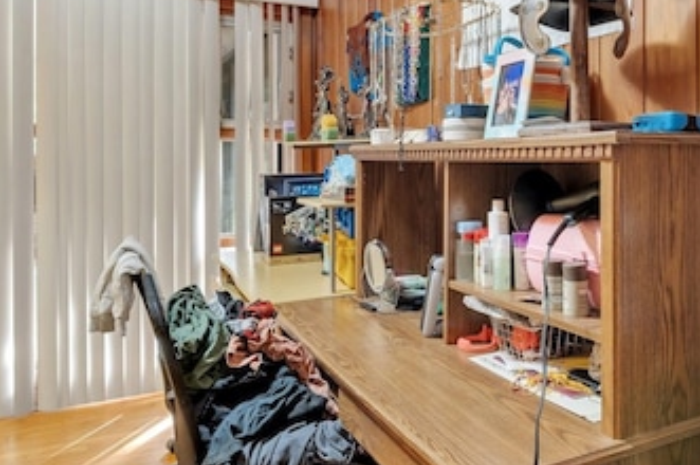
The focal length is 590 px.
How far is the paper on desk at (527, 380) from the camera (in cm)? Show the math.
Edge pixels: (470, 356), (601, 416)
Physical size ≈ 28.3 cm
Size in pixels = √((601 - 470)² + (416 - 356)²) = 144 px
Depth = focal length · physical size / size in pixels = 590 · 28.3 / 144 = 116.0 cm
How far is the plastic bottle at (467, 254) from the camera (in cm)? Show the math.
Edge pixels: (470, 218), (466, 281)
Physical size ≈ 14.8 cm
Size in pixels = √((470 - 466)² + (281 - 218)²) = 63 px
Depth = focal length · physical size / size in pixels = 590 · 14.8 / 63 = 138.6 cm
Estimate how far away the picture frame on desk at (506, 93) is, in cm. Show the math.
Edge pixels: (517, 48), (503, 138)
Physical size ≈ 19.9 cm
Size in pixels = √((517 - 503)² + (138 - 48)²) = 91 px
Depth = focal length · physical size / size in pixels = 590 · 19.9 / 91 = 129.0 cm
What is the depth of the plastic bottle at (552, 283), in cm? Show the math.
Edge pixels: (553, 259), (552, 313)
Physical size ≈ 10.1 cm
Size in pixels = √((553 - 552)² + (313 - 259)²) = 54 px
Depth = focal length · physical size / size in pixels = 590 · 10.1 / 54 = 110.4 cm
